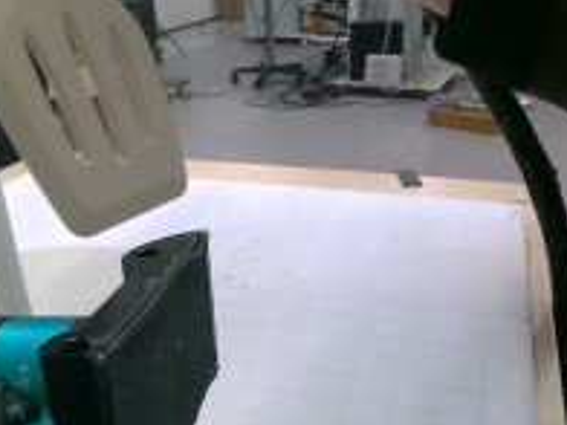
What depth would a depth sensor at the camera report for pixel [229, 151], in m? Reply in plain English.
Answer:
Estimated at 2.8 m.
Which is closest to the camera between pixel [420, 59] and pixel [484, 371]? Reply in plain English.
Answer:
Looks like pixel [484, 371].
What's the camera's distance to pixel [206, 50], in m? Reply in plain English.
Answer:
Looks like 4.8 m.
Between pixel [258, 76] and pixel [394, 160], which is nearer the lens? Reply in plain English.
Answer:
Pixel [394, 160] is nearer.
Report the depth value at pixel [310, 70]. Measure in m. Reply in plain English.
Answer:
That's 3.7 m.
From pixel [258, 76], how far is pixel [394, 160], in m? Reply in plain English.
Answer:
Around 1.5 m.
